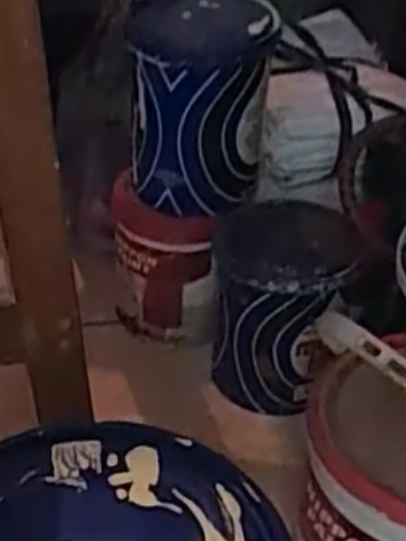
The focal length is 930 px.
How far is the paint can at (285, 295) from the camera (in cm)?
74.9
